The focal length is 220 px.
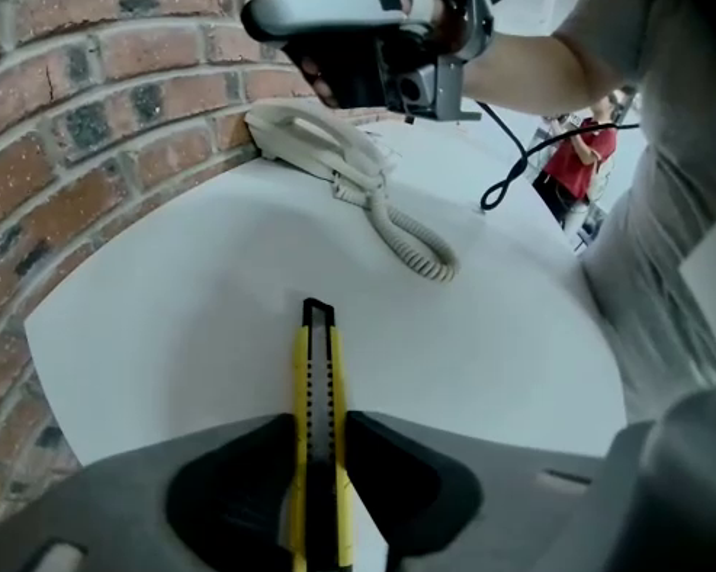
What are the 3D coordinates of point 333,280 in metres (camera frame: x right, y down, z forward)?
(-0.019, -0.004, 0.170)

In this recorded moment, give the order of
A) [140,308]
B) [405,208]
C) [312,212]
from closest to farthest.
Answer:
1. [140,308]
2. [312,212]
3. [405,208]

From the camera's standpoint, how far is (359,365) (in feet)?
0.42

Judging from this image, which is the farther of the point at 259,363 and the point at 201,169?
the point at 201,169

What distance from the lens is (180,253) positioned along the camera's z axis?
6.08 inches

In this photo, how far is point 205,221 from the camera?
0.19 metres

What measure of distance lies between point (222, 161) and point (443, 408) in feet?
1.23

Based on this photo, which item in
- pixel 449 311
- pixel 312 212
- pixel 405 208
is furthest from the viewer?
pixel 405 208

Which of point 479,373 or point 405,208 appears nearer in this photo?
point 479,373

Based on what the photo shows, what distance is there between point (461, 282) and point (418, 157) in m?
0.38

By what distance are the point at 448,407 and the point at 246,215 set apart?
0.792 feet

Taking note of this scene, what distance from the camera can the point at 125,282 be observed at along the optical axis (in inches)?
4.80

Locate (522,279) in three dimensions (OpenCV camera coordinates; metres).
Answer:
(0.195, -0.012, 0.239)

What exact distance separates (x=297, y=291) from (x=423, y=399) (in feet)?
0.37

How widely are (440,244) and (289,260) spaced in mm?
145

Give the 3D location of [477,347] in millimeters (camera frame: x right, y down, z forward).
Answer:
(94, 46, 160)

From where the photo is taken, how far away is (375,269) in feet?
0.62

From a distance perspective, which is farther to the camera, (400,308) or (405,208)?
(405,208)

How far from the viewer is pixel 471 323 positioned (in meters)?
0.17

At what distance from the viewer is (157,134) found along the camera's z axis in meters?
0.15

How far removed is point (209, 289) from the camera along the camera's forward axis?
0.455 feet

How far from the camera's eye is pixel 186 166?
20.8cm

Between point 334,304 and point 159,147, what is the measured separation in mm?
259
